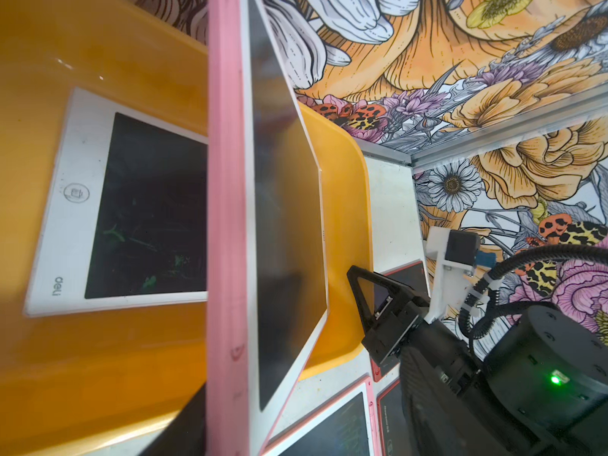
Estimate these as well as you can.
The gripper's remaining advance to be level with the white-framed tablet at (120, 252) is 104 mm.
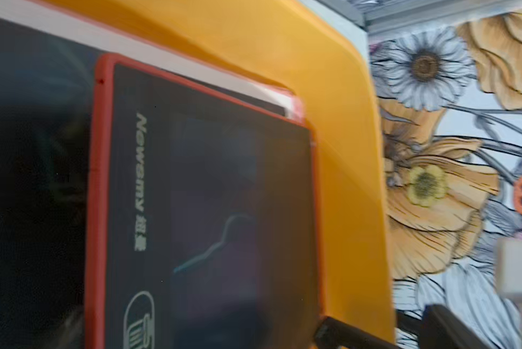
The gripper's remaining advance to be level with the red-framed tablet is 37 mm.
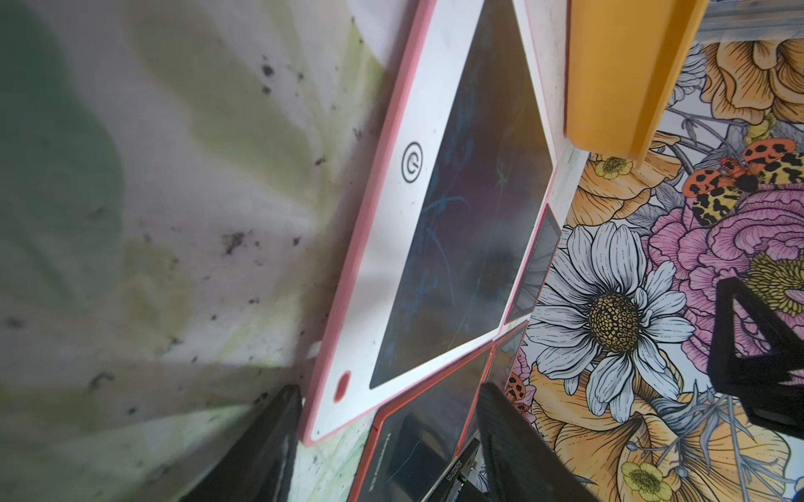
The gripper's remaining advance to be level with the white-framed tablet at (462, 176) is 65 mm.
